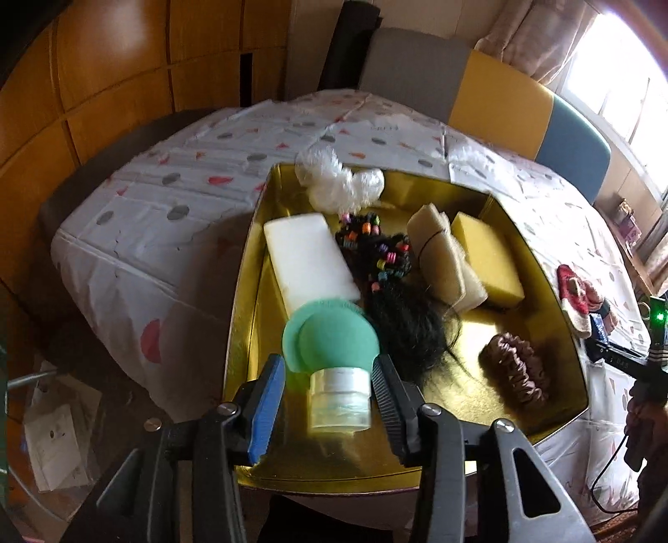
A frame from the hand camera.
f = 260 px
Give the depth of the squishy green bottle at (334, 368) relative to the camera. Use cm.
14.0
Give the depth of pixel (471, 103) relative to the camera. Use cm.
63.5
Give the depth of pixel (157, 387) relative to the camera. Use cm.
15.3
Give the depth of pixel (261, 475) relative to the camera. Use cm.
12.6
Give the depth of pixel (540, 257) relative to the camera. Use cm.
29.9
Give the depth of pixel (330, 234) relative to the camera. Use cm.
22.1
